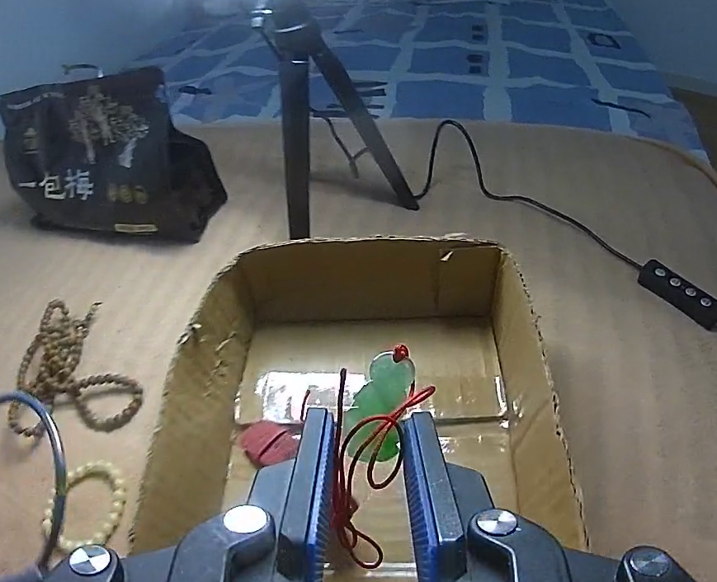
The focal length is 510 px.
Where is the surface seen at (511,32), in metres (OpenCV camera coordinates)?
(0.273, -0.460, 0.791)

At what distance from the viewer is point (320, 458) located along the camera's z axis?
10.0 cm

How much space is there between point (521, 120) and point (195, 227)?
14.68 inches

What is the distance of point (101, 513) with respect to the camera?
0.249 meters

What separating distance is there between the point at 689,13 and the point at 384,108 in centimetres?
132.4

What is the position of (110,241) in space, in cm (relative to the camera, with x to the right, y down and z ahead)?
(-23.4, -4.7, 43.7)

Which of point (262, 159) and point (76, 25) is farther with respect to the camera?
point (76, 25)

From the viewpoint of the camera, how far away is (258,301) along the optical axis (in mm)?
321

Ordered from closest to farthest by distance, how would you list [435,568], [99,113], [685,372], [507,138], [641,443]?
[435,568] → [641,443] → [685,372] → [99,113] → [507,138]

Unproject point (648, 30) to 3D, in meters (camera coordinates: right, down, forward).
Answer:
(0.913, -0.822, 1.253)

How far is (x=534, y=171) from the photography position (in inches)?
17.54

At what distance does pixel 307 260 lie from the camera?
0.303 m

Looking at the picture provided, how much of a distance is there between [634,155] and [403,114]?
26.8cm

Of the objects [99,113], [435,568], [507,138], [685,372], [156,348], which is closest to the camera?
[435,568]

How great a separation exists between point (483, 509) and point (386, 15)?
100.4 centimetres

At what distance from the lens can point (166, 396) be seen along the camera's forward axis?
0.755 feet

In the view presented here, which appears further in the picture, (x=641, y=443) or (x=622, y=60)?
(x=622, y=60)

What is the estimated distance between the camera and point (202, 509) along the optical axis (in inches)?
9.14

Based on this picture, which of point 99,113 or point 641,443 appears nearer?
point 641,443

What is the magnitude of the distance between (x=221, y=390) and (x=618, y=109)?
22.52 inches

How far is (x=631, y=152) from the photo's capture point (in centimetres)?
46.2

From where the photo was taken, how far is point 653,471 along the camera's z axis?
0.775 feet

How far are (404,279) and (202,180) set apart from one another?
0.214m
